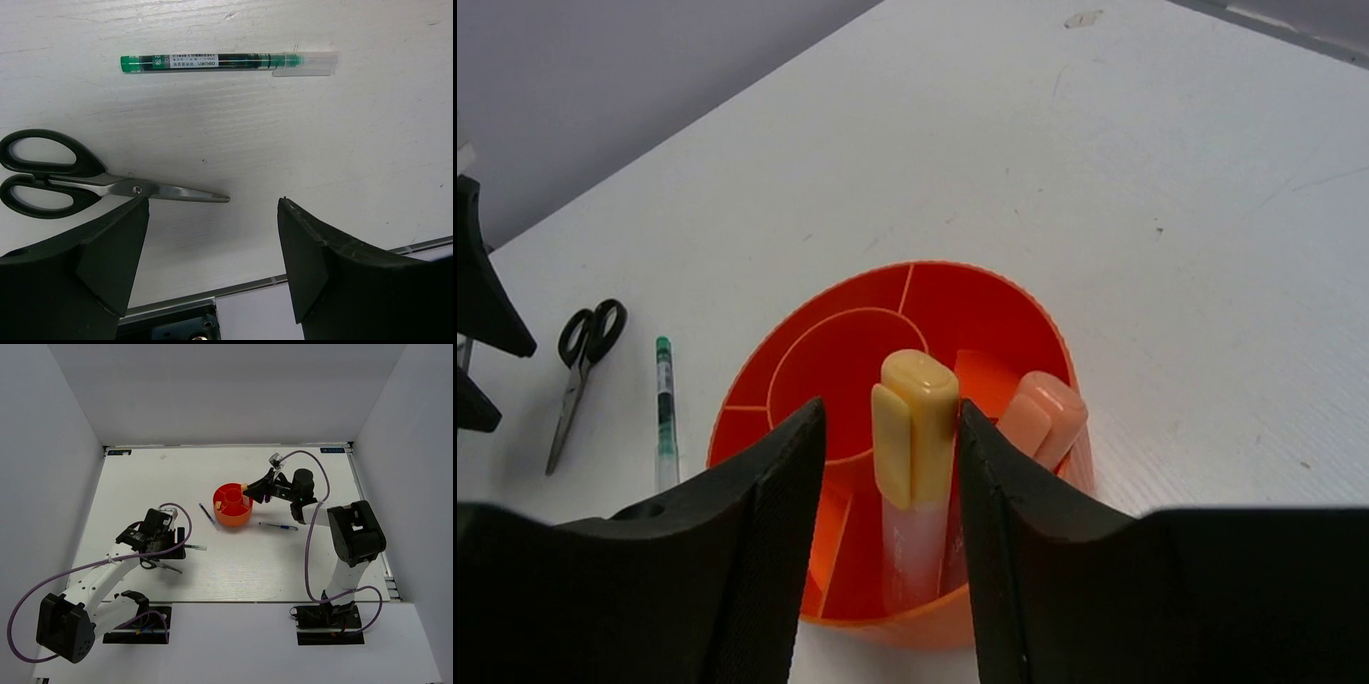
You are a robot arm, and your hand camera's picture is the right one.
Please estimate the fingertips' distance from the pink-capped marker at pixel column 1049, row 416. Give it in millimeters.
Approx. 51 mm.
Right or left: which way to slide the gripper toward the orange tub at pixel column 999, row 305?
Right.
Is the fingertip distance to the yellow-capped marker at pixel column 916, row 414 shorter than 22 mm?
Yes.
